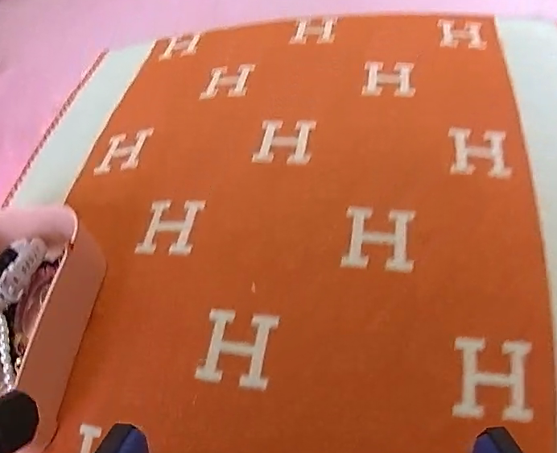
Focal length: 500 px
The range from the camera to point (146, 322) is 30.8 centimetres.
The range from the camera to point (296, 164) is 36.6 centimetres.
The range from the camera to point (380, 69) is 42.2 centimetres.
The range from the camera to point (80, 309) is 31.1 centimetres.
The range from the camera to point (422, 245) is 30.0 centimetres.
The range from the camera to point (524, 135) is 34.2 centimetres.
The camera is separated from point (552, 2) by 69.1 centimetres.
Measured in 3D, the distance from point (296, 164) to point (80, 309) is 18.5 centimetres.
